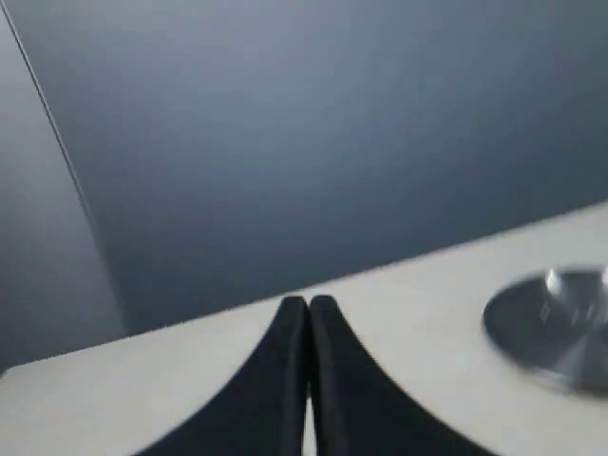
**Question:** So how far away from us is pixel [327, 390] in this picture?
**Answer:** 0.076 metres

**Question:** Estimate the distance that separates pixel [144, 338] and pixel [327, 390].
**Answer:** 0.679 metres

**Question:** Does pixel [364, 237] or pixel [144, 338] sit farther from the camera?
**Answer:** Pixel [364, 237]

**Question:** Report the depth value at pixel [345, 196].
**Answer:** 0.906 metres

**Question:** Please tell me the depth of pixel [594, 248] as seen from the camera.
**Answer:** 0.624 metres

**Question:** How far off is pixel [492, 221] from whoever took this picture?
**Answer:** 0.953 metres

